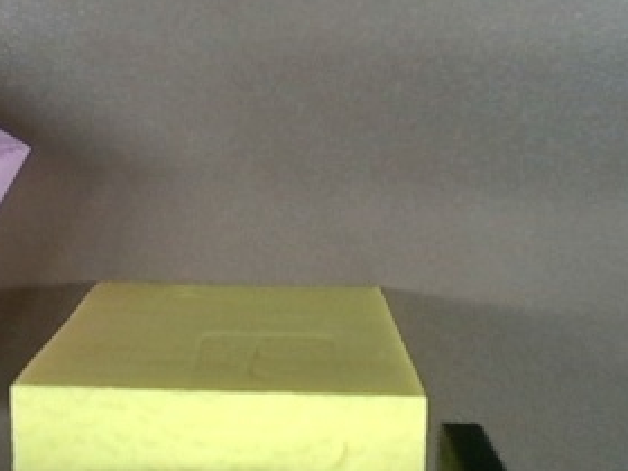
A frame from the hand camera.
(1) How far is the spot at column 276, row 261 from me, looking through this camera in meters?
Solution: 0.187 m
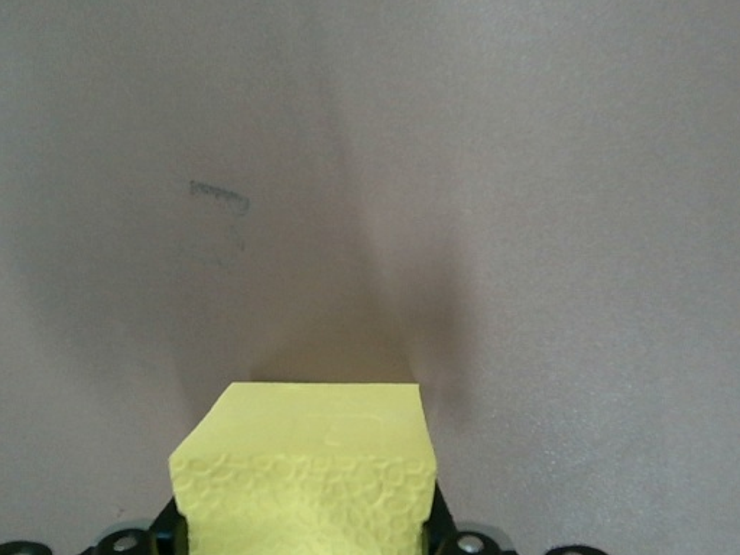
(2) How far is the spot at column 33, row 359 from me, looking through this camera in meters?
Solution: 0.188 m
